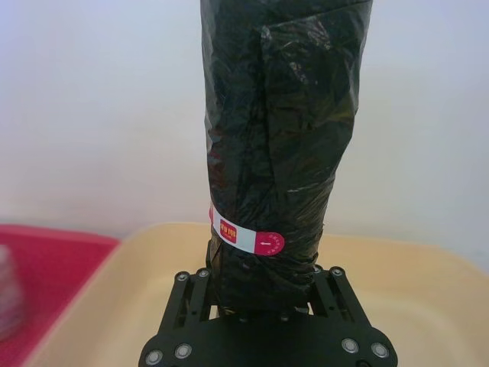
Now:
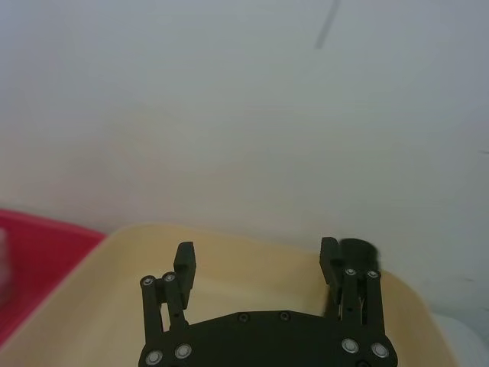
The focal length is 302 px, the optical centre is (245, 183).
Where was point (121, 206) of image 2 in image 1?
[132, 205]
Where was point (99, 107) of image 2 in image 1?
[92, 98]
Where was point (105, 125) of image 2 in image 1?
[102, 117]
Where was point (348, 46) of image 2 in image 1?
out of view
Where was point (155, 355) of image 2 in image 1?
on the gripper
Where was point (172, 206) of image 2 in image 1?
[187, 199]
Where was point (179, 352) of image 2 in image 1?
on the gripper
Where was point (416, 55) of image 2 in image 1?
out of view
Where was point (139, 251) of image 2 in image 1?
[157, 252]
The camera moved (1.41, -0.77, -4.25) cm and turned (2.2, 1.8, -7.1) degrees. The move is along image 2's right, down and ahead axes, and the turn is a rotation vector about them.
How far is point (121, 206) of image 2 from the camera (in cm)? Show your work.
Same point in image 1: (132, 205)
Lens distortion: small
With the camera's turn undone = (132, 205) rotated by (-2.2, -1.8, 7.1) degrees = (118, 202)
Parallax in y = 202 - 206 = -4 px, too small to triangulate
Estimated depth ≈ 43.6 cm
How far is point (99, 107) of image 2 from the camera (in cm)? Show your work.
Same point in image 1: (92, 98)
Lens distortion: small
With the camera's turn undone = (92, 98) rotated by (-2.2, -1.8, 7.1) degrees = (93, 90)
Parallax in y = 90 - 107 = -17 px
Pixels from centre = 90 - 183 = -93 px
Depth = (focal length · move down - pixels from centre · move ahead) / parallax = (302 · (-0.77) - (-93) · (-4.25)) / (-17) = (-232.54 - 395.25) / (-17) = -627.79 / (-17) = 36.9 cm
